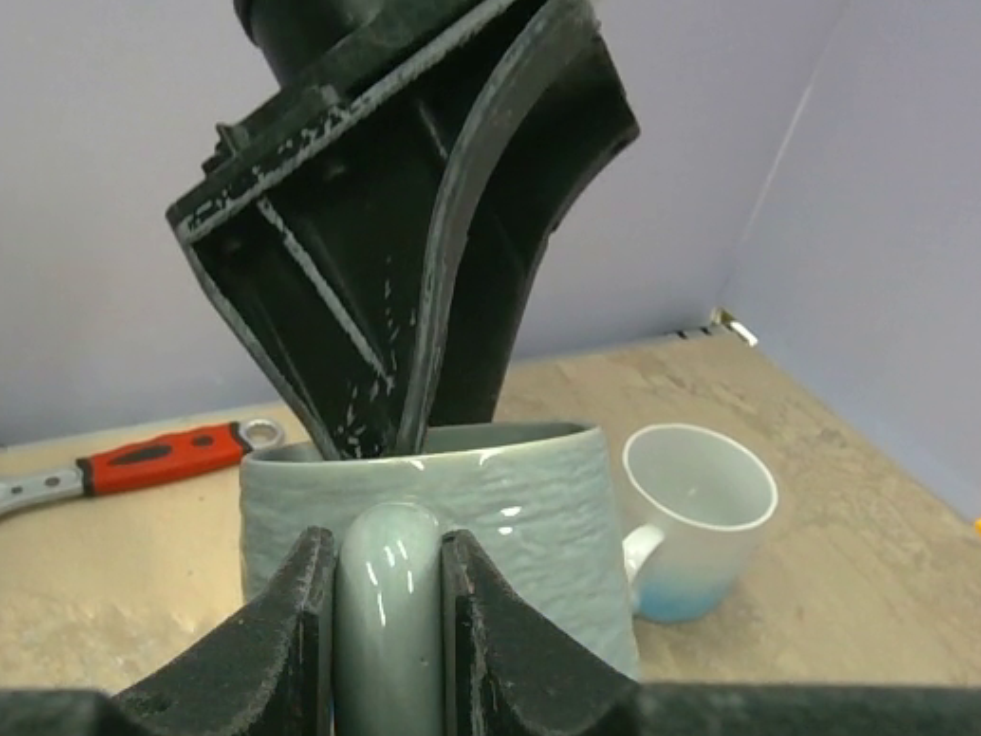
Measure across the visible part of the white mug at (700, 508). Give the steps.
Real size: about 10.9 cm
Opposite edges: (699, 427), (702, 613)
Size in the image = sqrt((702 - 699)^2 + (613 - 427)^2) = 186 px
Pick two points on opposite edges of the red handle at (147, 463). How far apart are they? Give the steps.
Real size: about 10.2 cm
Opposite edges: (85, 479), (243, 439)
Size in the image = sqrt((243 - 85)^2 + (479 - 439)^2) = 163 px
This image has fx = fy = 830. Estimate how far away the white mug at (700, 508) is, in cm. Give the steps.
Distance from the camera = focal length * real size / size in the image = 830 * 10.9 / 186 = 48.6 cm
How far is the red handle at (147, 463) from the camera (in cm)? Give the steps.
Distance from the camera = focal length * real size / size in the image = 830 * 10.2 / 163 = 51.9 cm
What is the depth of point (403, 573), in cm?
13.1
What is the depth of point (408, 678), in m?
0.126
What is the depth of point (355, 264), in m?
0.185
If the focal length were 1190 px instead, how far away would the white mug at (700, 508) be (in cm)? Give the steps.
Distance from the camera = focal length * real size / size in the image = 1190 * 10.9 / 186 = 69.7 cm
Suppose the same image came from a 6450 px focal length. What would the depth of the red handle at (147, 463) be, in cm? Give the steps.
Distance from the camera = focal length * real size / size in the image = 6450 * 10.2 / 163 = 403.6 cm
